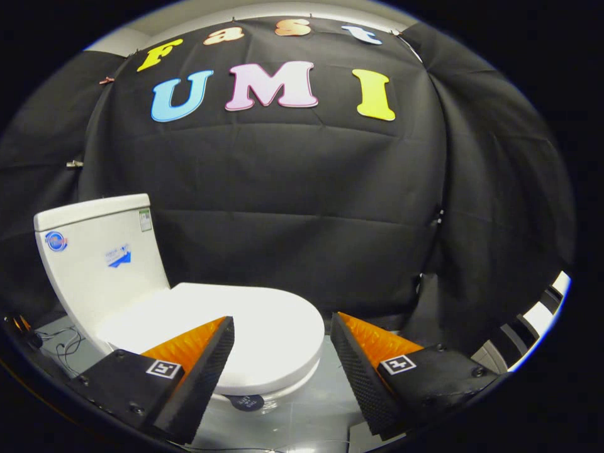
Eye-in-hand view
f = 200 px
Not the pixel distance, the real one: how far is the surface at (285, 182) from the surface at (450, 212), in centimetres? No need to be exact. 71 centimetres.
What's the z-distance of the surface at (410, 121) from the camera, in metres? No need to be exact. 0.64 metres.
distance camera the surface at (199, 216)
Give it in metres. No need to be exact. 0.76 metres.
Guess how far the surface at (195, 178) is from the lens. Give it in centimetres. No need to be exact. 71 centimetres.
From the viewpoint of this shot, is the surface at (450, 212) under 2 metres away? Yes.
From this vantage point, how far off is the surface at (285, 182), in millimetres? 728 millimetres.
